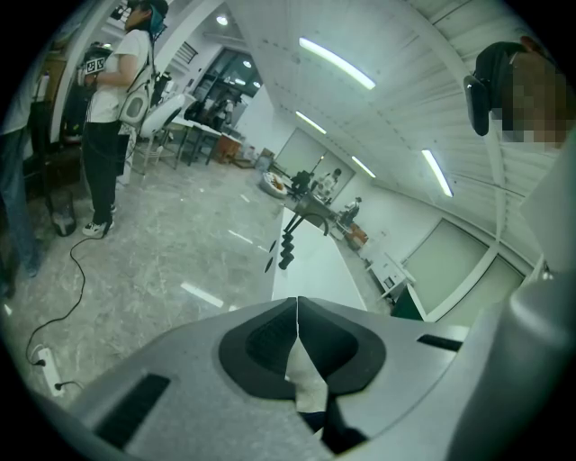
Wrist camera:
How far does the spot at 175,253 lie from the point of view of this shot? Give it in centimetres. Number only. 88.6
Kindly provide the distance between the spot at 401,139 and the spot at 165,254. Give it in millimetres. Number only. 4071
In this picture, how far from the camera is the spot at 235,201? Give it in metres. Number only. 2.163
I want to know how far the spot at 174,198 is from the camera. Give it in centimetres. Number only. 128.7
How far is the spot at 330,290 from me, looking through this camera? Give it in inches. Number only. 46.2
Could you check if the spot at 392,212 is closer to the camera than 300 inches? yes
